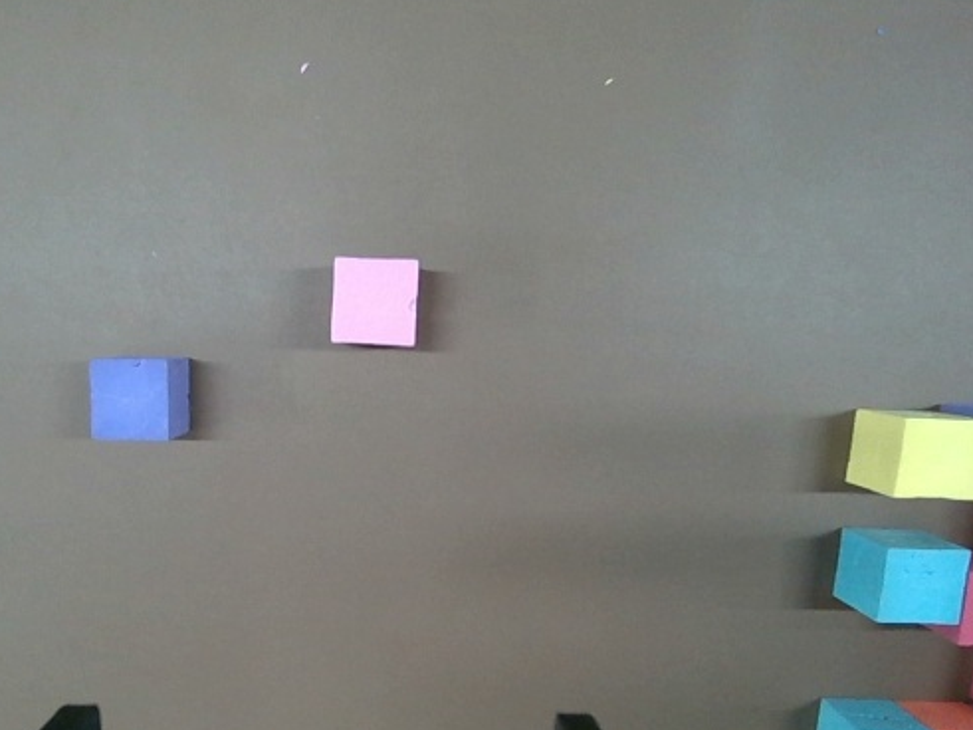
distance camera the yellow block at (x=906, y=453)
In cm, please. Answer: 54.7 centimeters.
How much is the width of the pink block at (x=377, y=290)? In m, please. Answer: 0.057 meters.
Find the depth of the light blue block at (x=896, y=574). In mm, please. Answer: 566 millimeters.
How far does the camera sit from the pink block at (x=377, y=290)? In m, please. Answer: 0.539 meters.
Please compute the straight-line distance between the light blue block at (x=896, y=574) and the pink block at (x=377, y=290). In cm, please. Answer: 43.7 centimeters.
